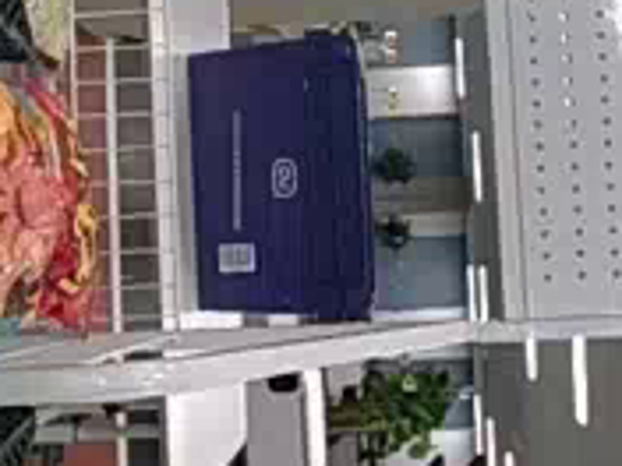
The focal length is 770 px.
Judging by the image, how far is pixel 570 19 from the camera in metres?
0.576

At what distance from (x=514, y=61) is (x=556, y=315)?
0.194 meters

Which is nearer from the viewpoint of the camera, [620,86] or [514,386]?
[620,86]

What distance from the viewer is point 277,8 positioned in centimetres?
302.2

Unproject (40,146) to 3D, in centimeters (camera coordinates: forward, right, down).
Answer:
(44.4, -15.5, -5.0)

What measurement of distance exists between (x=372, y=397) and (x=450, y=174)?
2.239 meters

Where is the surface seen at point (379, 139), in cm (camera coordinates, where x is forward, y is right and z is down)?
(704.3, 63.6, -86.0)

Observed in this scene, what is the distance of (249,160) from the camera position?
1453mm

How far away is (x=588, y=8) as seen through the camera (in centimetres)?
57.6

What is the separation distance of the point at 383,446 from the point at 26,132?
7298 mm

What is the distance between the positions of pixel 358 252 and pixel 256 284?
20.3 cm

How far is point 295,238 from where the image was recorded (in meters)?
1.432

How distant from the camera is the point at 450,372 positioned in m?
7.780

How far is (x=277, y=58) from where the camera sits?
1444 mm

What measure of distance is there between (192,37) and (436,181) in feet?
18.708

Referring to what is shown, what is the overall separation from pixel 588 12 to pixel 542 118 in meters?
0.089

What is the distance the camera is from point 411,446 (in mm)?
7498

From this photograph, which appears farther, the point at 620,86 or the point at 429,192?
the point at 429,192

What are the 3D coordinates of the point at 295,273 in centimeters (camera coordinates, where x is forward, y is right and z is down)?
(143.1, -2.9, 7.5)

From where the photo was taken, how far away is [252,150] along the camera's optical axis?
1452mm
